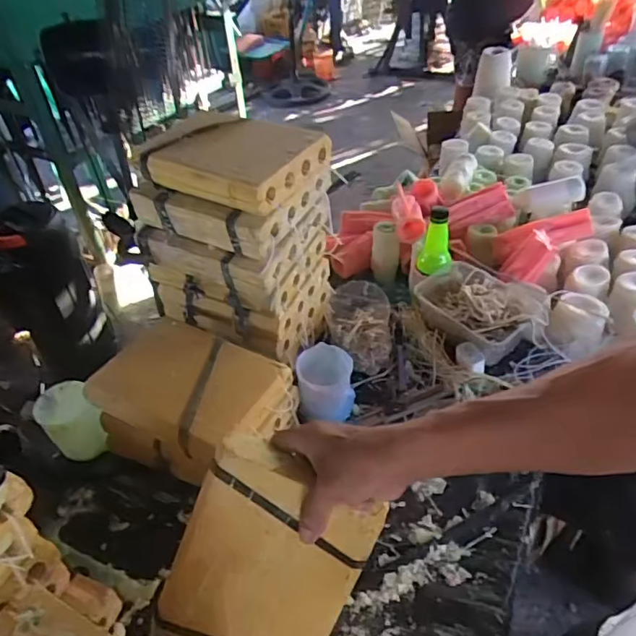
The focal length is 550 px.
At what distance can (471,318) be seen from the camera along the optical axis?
0.823 m

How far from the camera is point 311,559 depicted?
50.0cm

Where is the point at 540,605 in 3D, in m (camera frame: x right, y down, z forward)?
(0.533, 0.689, 1.321)

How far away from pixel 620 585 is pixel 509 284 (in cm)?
91.4

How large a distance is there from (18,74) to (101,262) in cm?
77.9

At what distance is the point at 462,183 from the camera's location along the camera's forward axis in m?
1.105

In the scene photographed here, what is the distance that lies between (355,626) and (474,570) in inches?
5.82

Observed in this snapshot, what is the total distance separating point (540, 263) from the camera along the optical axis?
2.915 feet

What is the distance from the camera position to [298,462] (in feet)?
1.651

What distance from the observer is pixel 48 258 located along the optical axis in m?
1.772

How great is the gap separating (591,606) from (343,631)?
0.990m

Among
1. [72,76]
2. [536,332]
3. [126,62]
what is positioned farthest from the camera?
[72,76]

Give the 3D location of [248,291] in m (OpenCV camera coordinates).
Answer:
(-0.095, -0.036, 0.750)

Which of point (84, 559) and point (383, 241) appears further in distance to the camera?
point (383, 241)

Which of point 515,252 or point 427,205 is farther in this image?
point 427,205

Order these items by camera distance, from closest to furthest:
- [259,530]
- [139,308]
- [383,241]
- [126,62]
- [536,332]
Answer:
[259,530], [536,332], [383,241], [126,62], [139,308]

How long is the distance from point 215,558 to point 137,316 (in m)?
2.042

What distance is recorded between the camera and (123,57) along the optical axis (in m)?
1.378

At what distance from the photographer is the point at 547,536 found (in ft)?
4.011

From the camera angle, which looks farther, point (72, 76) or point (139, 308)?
point (139, 308)

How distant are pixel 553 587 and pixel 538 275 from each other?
2.859 feet

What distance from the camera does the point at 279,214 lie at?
699 mm

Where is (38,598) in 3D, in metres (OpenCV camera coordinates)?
(-0.220, 0.221, 0.434)
